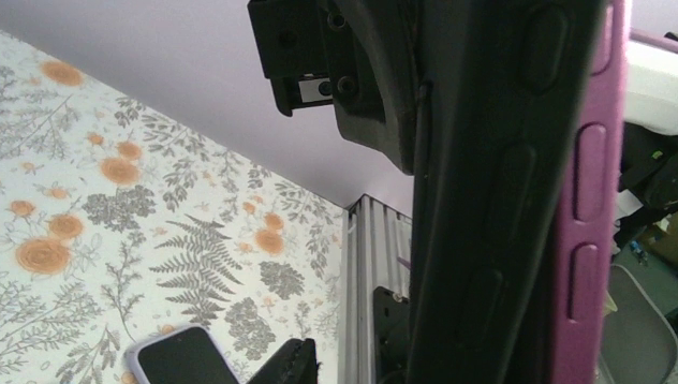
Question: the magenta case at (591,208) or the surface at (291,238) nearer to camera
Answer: the magenta case at (591,208)

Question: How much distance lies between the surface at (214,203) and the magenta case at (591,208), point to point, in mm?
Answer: 589 mm

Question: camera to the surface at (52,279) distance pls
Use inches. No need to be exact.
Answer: 17 in

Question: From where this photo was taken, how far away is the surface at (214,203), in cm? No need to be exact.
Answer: 61 cm

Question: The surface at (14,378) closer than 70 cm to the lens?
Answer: yep

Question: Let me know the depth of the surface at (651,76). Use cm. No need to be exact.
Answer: 31 cm

